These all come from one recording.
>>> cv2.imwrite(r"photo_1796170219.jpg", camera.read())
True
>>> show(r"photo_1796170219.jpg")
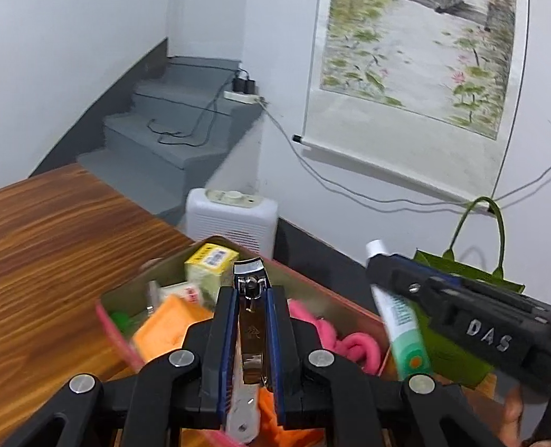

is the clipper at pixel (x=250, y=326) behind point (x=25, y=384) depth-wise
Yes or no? no
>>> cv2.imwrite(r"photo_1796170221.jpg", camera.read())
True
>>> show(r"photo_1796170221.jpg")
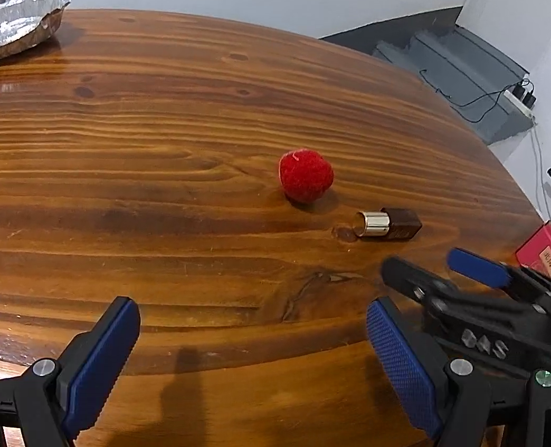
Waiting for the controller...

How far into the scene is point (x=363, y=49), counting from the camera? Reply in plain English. The range from the camera to point (x=363, y=49) is 172.9 centimetres.
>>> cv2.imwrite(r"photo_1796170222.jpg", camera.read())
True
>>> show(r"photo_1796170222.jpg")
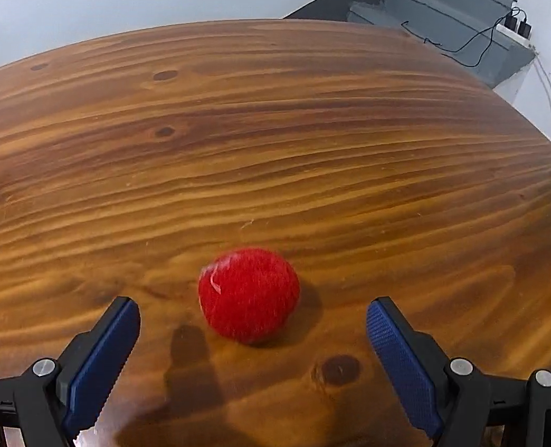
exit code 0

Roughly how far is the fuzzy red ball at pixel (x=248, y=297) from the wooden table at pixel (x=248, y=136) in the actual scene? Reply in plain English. Straight-line distance, the fuzzy red ball at pixel (x=248, y=297) to the wooden table at pixel (x=248, y=136): 15.4 centimetres.
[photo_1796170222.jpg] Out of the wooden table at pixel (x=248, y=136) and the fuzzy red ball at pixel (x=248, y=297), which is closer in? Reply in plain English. When the wooden table at pixel (x=248, y=136) and the fuzzy red ball at pixel (x=248, y=297) are compared by distance to the camera, the closer is the fuzzy red ball.
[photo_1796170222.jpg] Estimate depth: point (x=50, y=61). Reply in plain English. The z-distance from the camera to point (x=50, y=61) is 33.5 centimetres.
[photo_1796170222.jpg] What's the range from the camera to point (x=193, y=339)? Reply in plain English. The camera sees point (x=193, y=339) at a depth of 13.8 centimetres.
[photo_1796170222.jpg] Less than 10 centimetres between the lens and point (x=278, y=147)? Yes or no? no
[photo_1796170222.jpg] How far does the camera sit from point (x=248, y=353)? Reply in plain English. Point (x=248, y=353) has a depth from the camera of 13.7 centimetres.
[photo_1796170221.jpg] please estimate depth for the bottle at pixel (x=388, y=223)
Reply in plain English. The estimated depth of the bottle at pixel (x=388, y=223) from the camera is 23.8 centimetres.
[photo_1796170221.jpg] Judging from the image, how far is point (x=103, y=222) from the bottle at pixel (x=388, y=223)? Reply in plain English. Straight-line distance, point (x=103, y=222) to the bottle at pixel (x=388, y=223): 20.1 centimetres.
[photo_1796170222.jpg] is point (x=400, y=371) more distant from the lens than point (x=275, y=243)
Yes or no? no
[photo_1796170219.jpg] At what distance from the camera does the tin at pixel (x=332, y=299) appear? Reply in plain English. From where the picture was taken, the tin at pixel (x=332, y=299) is about 32.1 centimetres away.
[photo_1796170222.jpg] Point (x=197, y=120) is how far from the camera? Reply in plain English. In camera coordinates, point (x=197, y=120) has a depth of 24.9 centimetres.
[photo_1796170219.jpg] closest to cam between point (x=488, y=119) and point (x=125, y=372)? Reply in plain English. When point (x=488, y=119) and point (x=125, y=372) are compared by distance to the camera, the closer is point (x=125, y=372).
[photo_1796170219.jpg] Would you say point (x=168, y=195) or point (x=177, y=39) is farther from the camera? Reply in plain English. Of the two, point (x=168, y=195) and point (x=177, y=39), the farther is point (x=177, y=39).
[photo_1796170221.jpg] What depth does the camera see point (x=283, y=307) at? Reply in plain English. The range from the camera to point (x=283, y=307) is 18.6 centimetres.
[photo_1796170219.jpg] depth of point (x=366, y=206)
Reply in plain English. By my estimate, point (x=366, y=206) is 121.7 centimetres from the camera.
